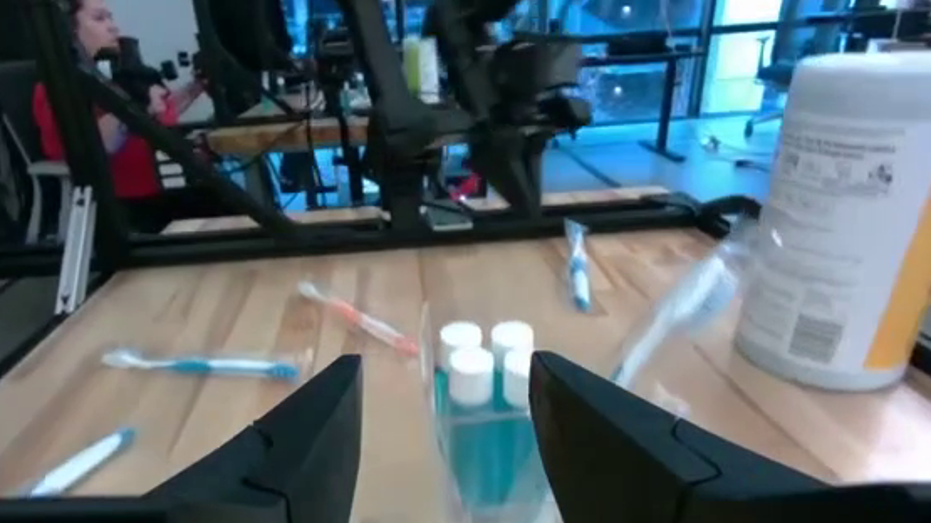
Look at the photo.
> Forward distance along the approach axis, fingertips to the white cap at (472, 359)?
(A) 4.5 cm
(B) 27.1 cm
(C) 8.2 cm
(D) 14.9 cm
(D)
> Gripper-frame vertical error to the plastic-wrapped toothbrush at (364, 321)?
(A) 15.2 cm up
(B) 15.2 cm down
(B)
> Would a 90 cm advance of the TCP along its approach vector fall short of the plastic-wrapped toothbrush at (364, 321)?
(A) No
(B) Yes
(A)
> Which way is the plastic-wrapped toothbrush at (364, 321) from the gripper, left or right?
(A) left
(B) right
(A)
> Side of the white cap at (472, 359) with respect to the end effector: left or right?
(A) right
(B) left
(A)
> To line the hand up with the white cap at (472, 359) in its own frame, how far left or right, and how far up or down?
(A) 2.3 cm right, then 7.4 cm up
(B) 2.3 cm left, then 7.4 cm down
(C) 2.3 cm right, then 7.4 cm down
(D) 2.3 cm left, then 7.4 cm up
(C)
